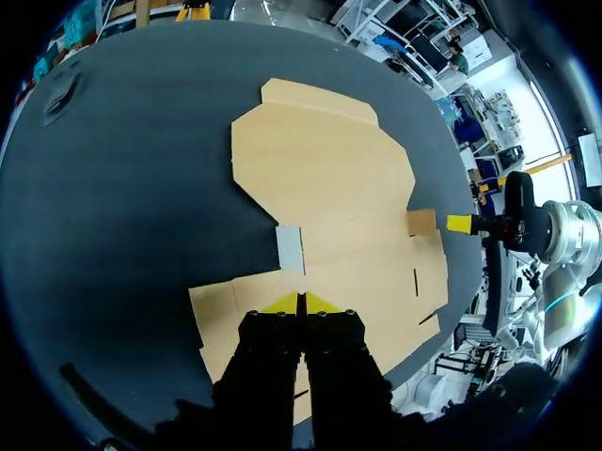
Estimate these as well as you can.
(1) What depth does the camera see the surface at x=430, y=276 at? Roughly is fine.
Solution: 259 mm
(2) What depth does the camera see the small pale grey rectangle at x=289, y=249 at? Roughly is fine.
Solution: 173 mm
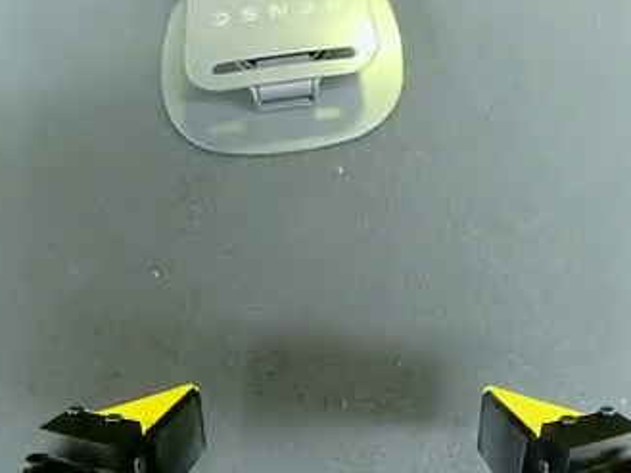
(3) What depth does the camera see the grey metal phone stand at x=280, y=41 at? Roughly is fine.
Solution: 110 mm
(4) What depth does the camera see the surface at x=413, y=148 at? Roughly is fine.
Solution: 125 mm
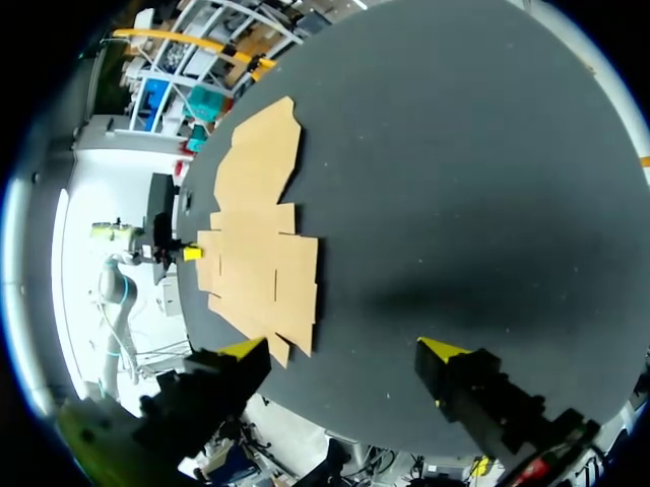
(5) What depth does the camera see the surface at x=217, y=211 at? Roughly is fine.
Solution: 397 mm
(6) What depth does the camera see the flat box at x=259, y=255 at? Roughly is fine.
Solution: 296 mm
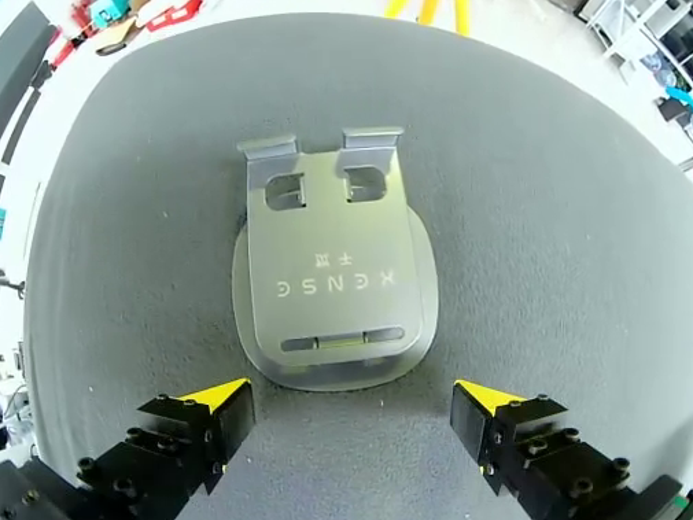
(7) What depth does the camera see the metal phone stand at x=334, y=266 at? Roughly is fine.
Solution: 98 mm
(8) What depth does the camera see the surface at x=206, y=408 at? Roughly is fine.
Solution: 70 mm
